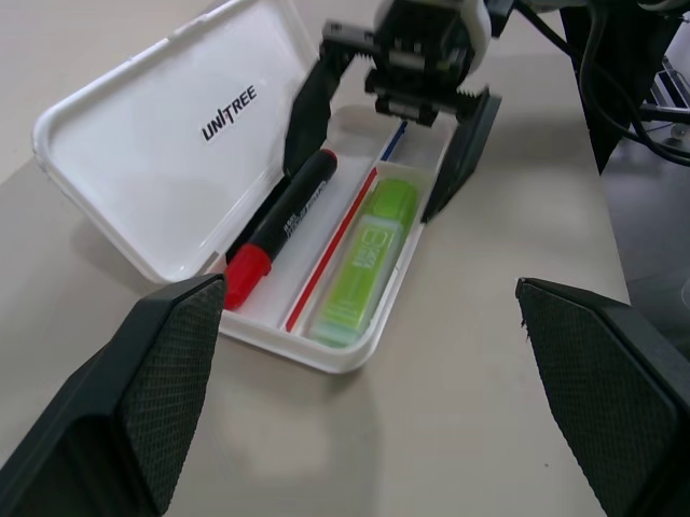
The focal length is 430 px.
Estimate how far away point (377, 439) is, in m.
0.164
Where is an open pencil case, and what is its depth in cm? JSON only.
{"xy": [163, 161], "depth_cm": 19.6}
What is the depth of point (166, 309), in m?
0.074
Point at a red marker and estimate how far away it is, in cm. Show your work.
Location: (281, 227)
Edges: (263, 219), (288, 237)
Span in pixels = √((288 - 263)² + (237 - 219)²) = 31 px
Physical span ≈ 1.6 cm
Depth = focal length · physical span / span in pixels = 430 · 1.6 / 31 = 22.2 cm
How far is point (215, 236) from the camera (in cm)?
21.3
